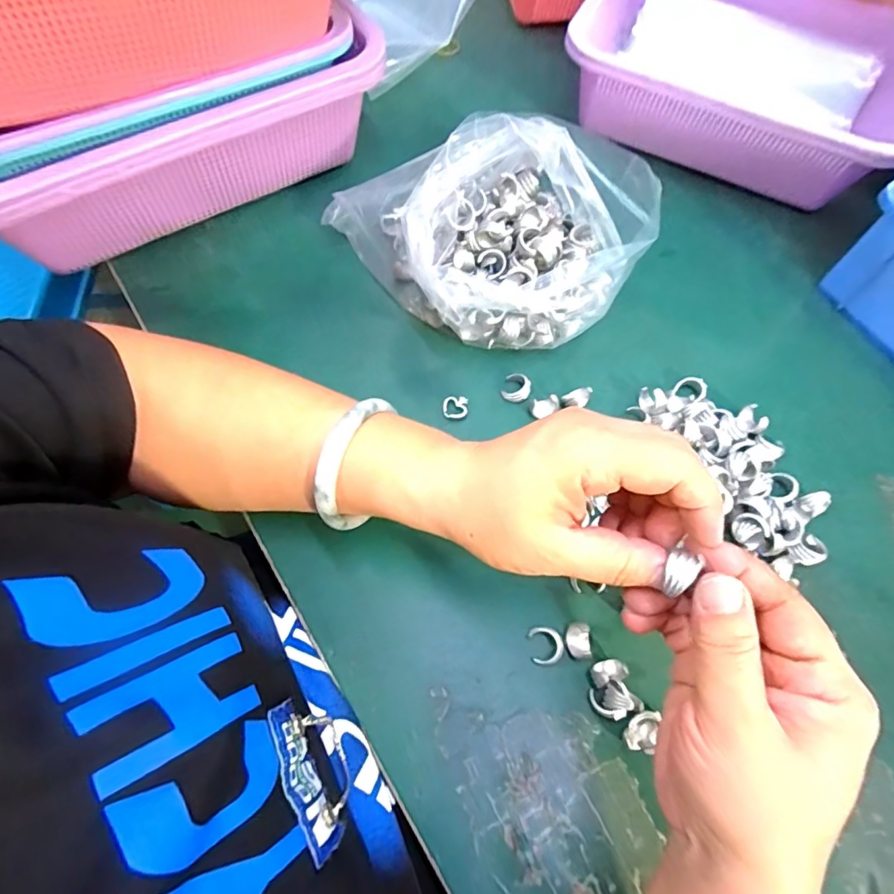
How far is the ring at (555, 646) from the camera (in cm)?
28.5
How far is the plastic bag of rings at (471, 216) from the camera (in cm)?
36.2
